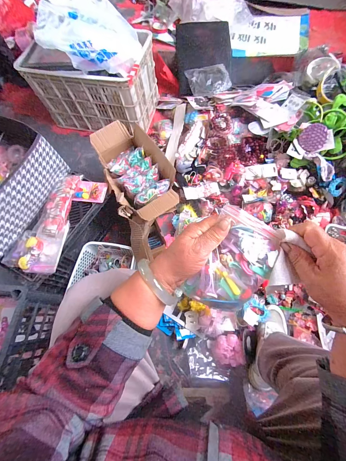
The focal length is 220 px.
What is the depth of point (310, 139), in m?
0.822
